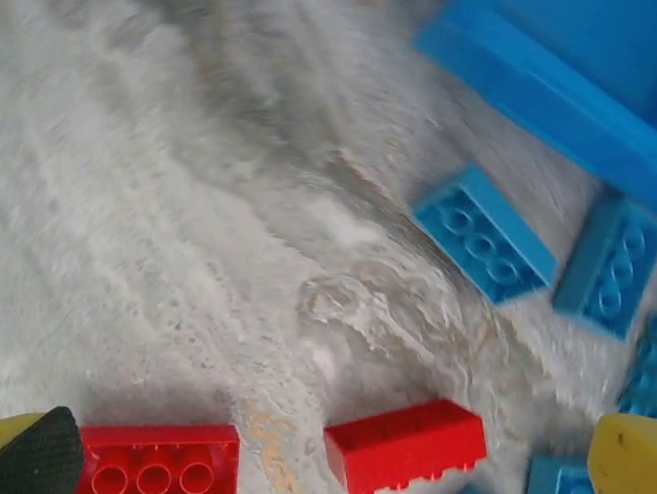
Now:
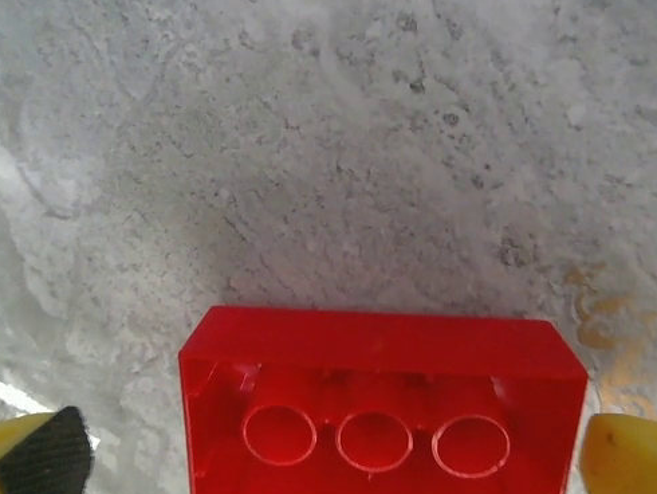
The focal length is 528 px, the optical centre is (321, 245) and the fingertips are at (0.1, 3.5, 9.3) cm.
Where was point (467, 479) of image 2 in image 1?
out of view
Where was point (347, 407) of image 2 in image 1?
[142, 465]
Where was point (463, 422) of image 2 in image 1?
[193, 466]
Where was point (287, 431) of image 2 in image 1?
[113, 482]
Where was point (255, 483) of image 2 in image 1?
out of view
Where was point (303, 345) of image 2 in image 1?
[124, 440]
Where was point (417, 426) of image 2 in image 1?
[173, 472]
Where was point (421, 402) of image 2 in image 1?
[176, 462]
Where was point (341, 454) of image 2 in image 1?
[138, 489]
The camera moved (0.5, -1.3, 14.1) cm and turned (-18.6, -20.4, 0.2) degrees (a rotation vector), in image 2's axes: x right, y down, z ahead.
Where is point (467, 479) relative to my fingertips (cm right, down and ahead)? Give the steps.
Match in image 1: out of view, so can't triangulate
Depth ~ 9.4 cm
Right of the camera = (x - centre x) * depth / focal length = (467 - 321) * 9.4 / 528 = 2.6 cm
Down from the camera = (y - centre y) * depth / focal length = (479 - 245) * 9.4 / 528 = 4.2 cm
Offset = (right, down, depth) - fingertips = (2.6, 4.2, 9.4) - (0.1, 3.5, 9.3) = (2.5, 0.7, 0.1) cm
Between the fingers? maybe
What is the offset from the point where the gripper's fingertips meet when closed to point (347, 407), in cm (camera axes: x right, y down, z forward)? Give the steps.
Match in image 1: (142, 465)
Lens distortion: small
Without the rotation = (142, 465) rotated by (18.6, 20.4, -0.2) degrees = (344, 275)
Shift in y = 275 - 407 = -132 px
Pixels from centre = 275 - 245 = 30 px
Depth = (focal length * move down - pixels from centre * move ahead) / shift = (528 * (-1.3) - 30 * 14.1) / (-132) = (-686.4 - 423) / (-132) = -1109.4 / (-132) = 8.4 cm
Right of the camera = (x - centre x) * depth / focal length = (347 - 321) * 8.4 / 528 = 0.4 cm
Down from the camera = (y - centre y) * depth / focal length = (407 - 245) * 8.4 / 528 = 2.6 cm
Offset = (right, down, depth) - fingertips = (0.4, 2.6, 8.4) - (0.1, 3.5, 9.3) = (0.3, -0.9, -0.9) cm
Between the fingers? maybe
